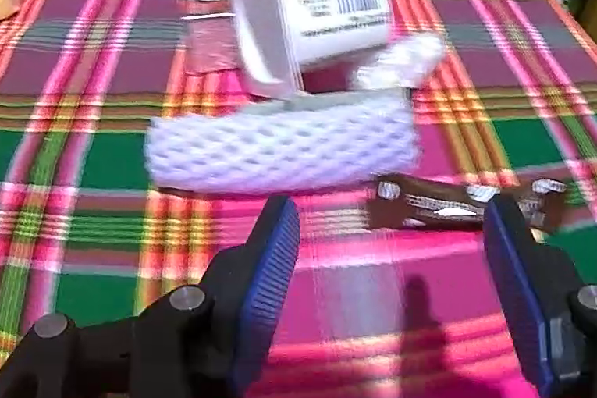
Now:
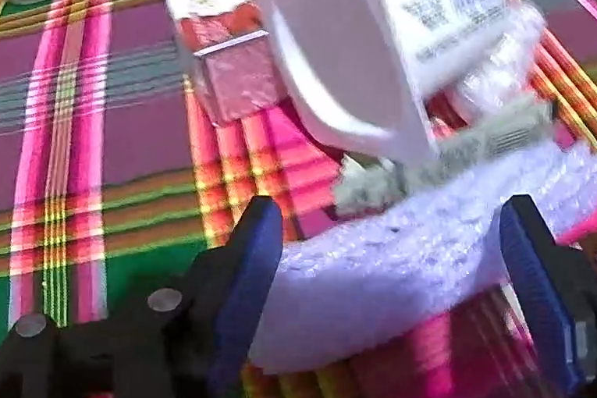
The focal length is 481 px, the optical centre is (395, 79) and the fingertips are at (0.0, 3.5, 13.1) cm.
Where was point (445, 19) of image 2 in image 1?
[330, 16]
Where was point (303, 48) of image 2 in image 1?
[250, 26]
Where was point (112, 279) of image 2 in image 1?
[93, 144]
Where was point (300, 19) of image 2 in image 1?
[251, 6]
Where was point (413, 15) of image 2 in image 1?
[307, 8]
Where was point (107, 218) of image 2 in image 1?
[102, 111]
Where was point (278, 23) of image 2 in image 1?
[238, 7]
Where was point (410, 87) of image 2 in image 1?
[291, 52]
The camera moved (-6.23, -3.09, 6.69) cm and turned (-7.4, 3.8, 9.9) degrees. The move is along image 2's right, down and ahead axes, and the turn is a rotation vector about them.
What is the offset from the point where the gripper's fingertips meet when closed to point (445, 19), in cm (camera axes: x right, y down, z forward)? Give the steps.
Same point in image 1: (330, 16)
Lens distortion: small
Corrected for the turn = (330, 16) rotated by (7.4, -3.8, -9.9) degrees = (280, -34)
Disparity in x = 280 − 445 = -165 px
Pixels from centre = 280 − 395 = -115 px
Depth = (focal length × move right − pixels from centre × move ahead) ÷ disparity = (481 × (-6.23) − (-115) × 6.69) ÷ (-165) = (-2996.63 − (-769.35)) ÷ (-165) = -2227.28 ÷ (-165) = 13.5 cm
Right of the camera = (x − centre x) × depth ÷ focal length = (445 − 395) × 13.5 ÷ 481 = 1.4 cm
Down from the camera = (y − centre y) × depth ÷ focal length = (19 − 79) × 13.5 ÷ 481 = -1.7 cm
From the fingertips = (right, down, depth) − fingertips = (1.4, -1.7, 13.5) − (0.0, 3.5, 13.1) = (1.4, -5.2, 0.4) cm
Would closing now pinch that exact spot? no
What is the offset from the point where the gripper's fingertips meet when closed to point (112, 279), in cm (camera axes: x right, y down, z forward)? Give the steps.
Same point in image 1: (93, 144)
Lens distortion: too large to triangulate
Depth by eye ≈ 12.2 cm
Right of the camera ≈ -8.8 cm
Down from the camera ≈ 6.3 cm
From the fingertips = (right, down, depth) − fingertips = (-8.8, 6.3, 12.2) − (0.0, 3.5, 13.1) = (-8.8, 2.8, -0.9) cm
Would closing now pinch that exact spot? no
